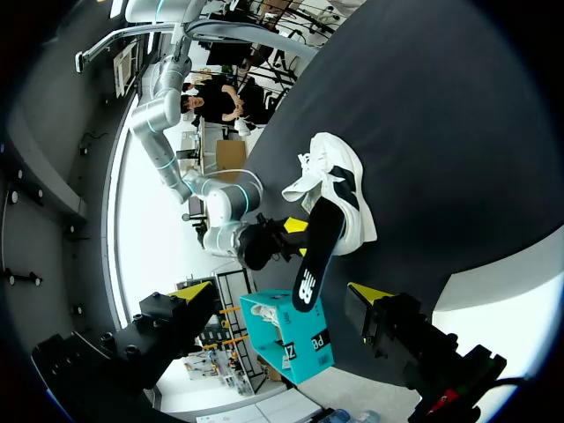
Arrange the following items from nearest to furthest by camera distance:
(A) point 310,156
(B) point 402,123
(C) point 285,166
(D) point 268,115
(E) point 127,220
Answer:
1. (B) point 402,123
2. (A) point 310,156
3. (C) point 285,166
4. (D) point 268,115
5. (E) point 127,220

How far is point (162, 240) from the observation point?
2.795 m

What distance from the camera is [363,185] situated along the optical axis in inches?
14.82

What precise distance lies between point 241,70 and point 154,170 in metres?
2.982

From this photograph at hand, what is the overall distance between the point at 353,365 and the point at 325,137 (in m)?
0.646

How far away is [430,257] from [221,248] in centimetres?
50.4

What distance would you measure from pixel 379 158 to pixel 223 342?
9.634 ft

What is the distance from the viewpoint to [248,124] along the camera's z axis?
5.219 ft

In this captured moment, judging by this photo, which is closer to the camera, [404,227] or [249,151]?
[404,227]

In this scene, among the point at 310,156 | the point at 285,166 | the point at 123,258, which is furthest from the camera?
the point at 123,258

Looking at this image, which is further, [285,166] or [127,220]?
[127,220]

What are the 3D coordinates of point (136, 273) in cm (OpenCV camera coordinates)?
(-250.5, 100.3, 240.8)

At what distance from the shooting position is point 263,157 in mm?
789

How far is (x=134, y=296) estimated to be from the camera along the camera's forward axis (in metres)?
2.268

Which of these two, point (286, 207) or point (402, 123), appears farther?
point (286, 207)

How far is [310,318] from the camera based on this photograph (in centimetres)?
49.1

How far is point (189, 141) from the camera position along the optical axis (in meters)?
3.537

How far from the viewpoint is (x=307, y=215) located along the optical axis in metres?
0.554

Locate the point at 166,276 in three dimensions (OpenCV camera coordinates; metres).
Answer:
(-1.964, 1.038, 2.653)

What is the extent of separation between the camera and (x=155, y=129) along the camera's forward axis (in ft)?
1.560

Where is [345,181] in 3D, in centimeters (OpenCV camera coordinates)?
(13.2, -7.1, 36.1)

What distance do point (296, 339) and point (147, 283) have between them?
3.186m

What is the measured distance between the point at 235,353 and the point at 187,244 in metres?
2.053
